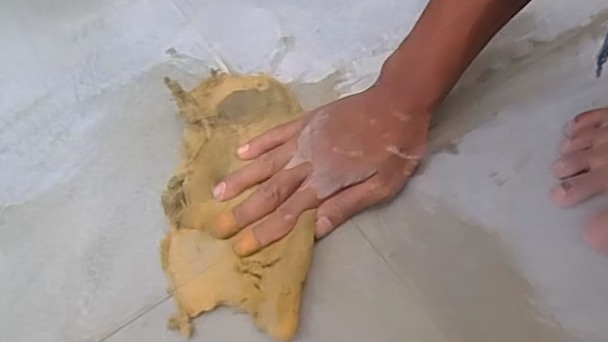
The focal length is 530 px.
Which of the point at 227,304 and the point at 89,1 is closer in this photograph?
the point at 227,304

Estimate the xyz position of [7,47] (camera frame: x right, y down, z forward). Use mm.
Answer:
(-298, -124, 538)

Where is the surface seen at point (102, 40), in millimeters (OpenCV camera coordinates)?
(-199, -129, 527)

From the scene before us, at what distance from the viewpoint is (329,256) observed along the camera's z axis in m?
0.399

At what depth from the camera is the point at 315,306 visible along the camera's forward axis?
0.381 metres

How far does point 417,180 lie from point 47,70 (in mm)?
366

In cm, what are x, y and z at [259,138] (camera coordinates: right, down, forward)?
(-3.7, -2.7, 44.1)

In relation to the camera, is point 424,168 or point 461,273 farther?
point 424,168

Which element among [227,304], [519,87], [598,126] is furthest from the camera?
[519,87]

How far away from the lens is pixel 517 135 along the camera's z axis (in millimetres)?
444

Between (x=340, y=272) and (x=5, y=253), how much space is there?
26.5 cm

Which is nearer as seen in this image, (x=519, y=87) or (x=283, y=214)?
(x=283, y=214)

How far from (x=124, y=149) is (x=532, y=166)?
1.122 feet

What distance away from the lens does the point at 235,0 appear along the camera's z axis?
1.800ft

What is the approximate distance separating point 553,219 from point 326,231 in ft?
0.560

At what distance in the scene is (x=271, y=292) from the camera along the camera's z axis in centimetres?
37.6

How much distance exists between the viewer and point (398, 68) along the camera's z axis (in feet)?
1.342

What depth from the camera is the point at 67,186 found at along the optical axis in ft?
1.479

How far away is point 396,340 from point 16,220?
1.036 feet

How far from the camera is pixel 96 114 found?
48.6cm

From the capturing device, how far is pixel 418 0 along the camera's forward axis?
20.90 inches

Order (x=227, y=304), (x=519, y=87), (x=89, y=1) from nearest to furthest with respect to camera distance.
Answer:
1. (x=227, y=304)
2. (x=519, y=87)
3. (x=89, y=1)

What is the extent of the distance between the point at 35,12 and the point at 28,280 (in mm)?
299
